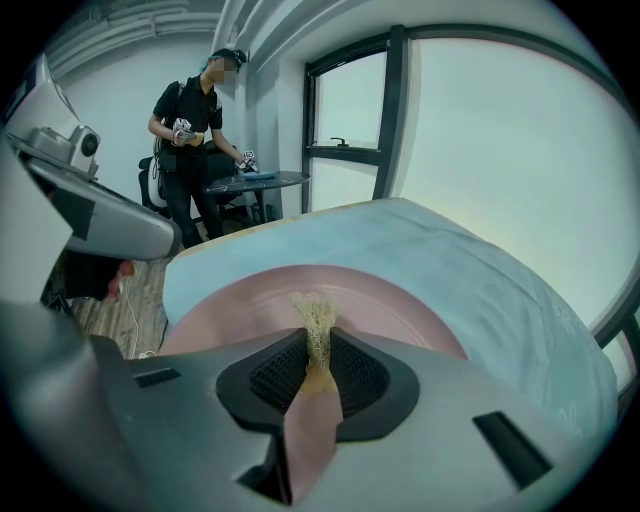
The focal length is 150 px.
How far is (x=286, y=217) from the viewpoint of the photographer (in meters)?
1.583

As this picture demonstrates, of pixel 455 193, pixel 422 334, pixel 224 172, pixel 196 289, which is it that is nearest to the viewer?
pixel 422 334

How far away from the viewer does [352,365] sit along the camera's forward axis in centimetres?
7.4

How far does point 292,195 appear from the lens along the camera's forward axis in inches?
58.63

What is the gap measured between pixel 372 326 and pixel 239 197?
87.45 inches

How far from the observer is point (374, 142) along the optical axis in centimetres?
83.8

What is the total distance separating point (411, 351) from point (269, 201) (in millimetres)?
1839

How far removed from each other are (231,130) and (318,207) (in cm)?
155.8

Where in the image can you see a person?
(195, 116)

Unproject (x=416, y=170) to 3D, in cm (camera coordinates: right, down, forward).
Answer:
(55.4, -47.4, 71.6)

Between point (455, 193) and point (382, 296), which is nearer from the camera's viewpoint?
point (382, 296)

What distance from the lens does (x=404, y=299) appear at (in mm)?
141

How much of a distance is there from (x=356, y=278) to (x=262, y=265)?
13.3 centimetres

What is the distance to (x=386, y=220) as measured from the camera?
1.205 ft

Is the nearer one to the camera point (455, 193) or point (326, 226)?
point (326, 226)

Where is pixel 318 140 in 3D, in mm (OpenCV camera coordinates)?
(-13, -1060, 1229)

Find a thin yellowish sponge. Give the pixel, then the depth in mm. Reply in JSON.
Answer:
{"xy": [316, 323], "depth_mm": 102}

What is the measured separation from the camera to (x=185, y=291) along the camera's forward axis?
161 mm

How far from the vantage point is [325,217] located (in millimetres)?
355
